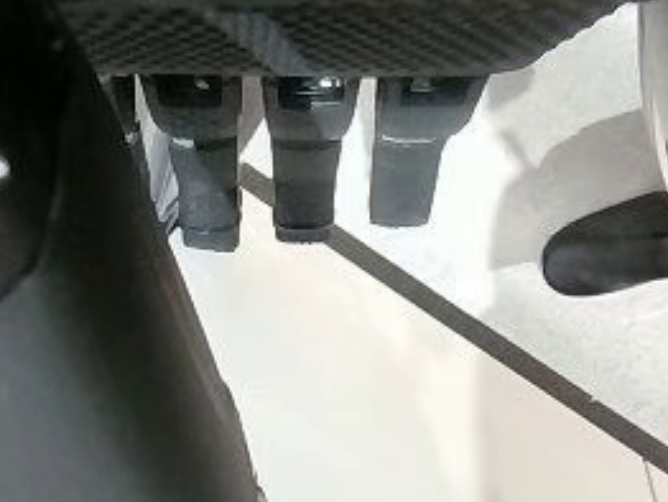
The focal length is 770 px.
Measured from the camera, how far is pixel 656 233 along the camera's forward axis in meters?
0.69

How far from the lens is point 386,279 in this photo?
83.9cm

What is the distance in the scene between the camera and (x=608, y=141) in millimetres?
733

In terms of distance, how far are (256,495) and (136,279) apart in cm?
2.4

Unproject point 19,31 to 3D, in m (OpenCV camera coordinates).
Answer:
(-0.018, -0.012, 0.046)

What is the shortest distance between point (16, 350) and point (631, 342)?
83.5 centimetres

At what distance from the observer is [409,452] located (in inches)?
22.52

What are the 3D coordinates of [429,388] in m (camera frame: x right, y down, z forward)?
(0.082, 0.117, 0.661)

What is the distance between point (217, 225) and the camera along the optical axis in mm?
147

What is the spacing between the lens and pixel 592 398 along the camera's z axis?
0.84 m

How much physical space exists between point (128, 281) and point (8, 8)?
17 millimetres

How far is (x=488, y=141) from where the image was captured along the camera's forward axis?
755mm

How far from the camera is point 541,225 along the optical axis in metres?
0.78

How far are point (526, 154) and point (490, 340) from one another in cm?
19.7

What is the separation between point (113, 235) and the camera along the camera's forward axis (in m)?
0.05

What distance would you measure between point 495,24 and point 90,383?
4.7cm

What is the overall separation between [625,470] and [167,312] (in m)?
0.78

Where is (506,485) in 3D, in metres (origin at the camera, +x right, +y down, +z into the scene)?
(0.136, 0.184, 0.604)
